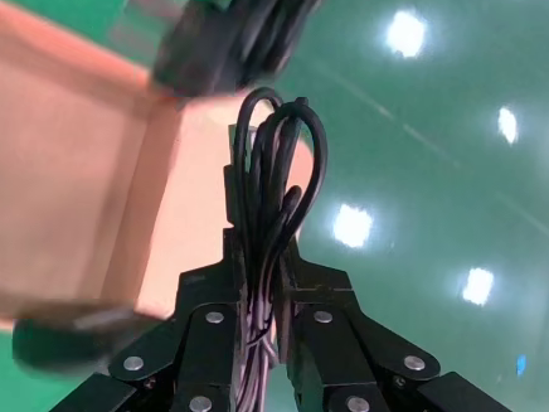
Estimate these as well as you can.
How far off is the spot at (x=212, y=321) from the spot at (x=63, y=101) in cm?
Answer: Roughly 39.2 cm.
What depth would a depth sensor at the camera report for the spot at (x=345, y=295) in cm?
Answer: I'd say 12.5 cm.
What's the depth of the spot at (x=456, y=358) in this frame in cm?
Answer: The depth is 82.3 cm.
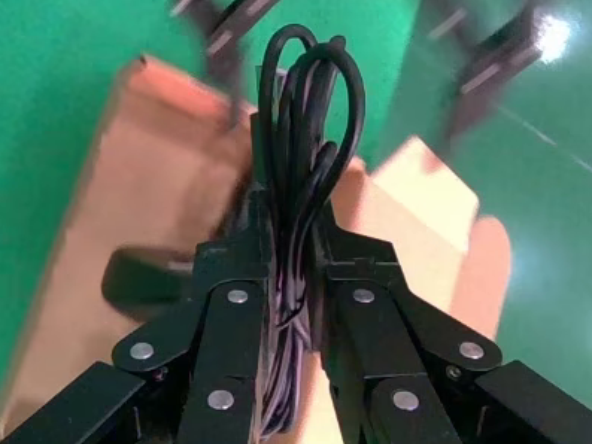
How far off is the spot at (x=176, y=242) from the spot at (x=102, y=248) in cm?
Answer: Roughly 4.9 cm.
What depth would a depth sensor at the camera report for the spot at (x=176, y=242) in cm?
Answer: I'd say 42.4 cm.
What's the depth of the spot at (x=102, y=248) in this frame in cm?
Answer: The depth is 39.9 cm.
